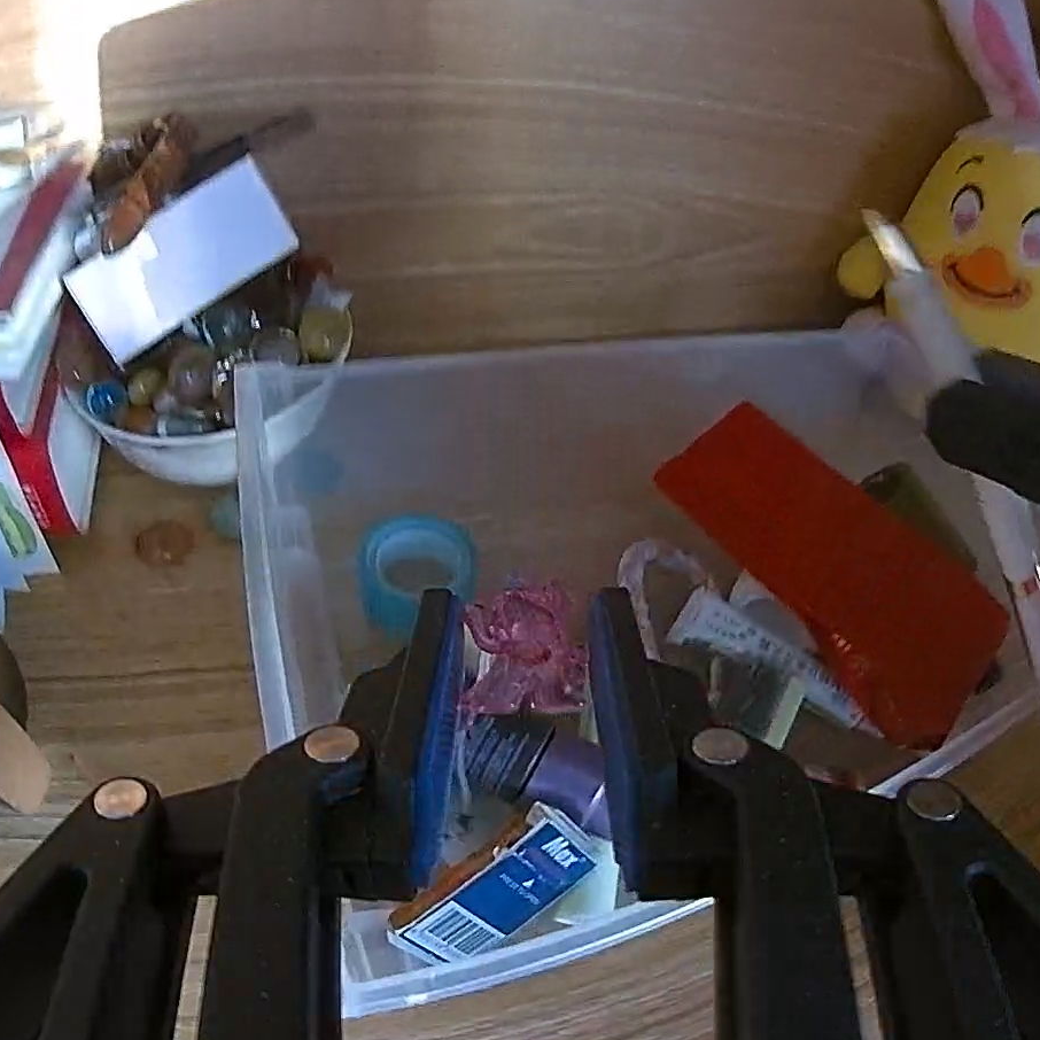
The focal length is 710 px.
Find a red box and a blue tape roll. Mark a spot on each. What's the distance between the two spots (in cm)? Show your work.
Red box: pixel (835, 566), depth: about 19.7 cm
Blue tape roll: pixel (418, 568), depth: about 21.8 cm
Difference across the image: about 12.7 cm
Depth difference = 21.8 - 19.7 = 2.1 cm
Straight-line distance = sqrt(difference across the image^2 + depth difference^2) = sqrt(12.7^2 + 2.1^2) = 12.9 cm
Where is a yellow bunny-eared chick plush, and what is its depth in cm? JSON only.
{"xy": [1035, 256], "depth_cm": 25.6}
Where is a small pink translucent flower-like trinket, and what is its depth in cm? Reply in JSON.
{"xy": [527, 649], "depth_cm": 12.3}
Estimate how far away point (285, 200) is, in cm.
26.3
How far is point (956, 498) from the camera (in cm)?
24.2
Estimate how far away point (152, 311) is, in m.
0.20
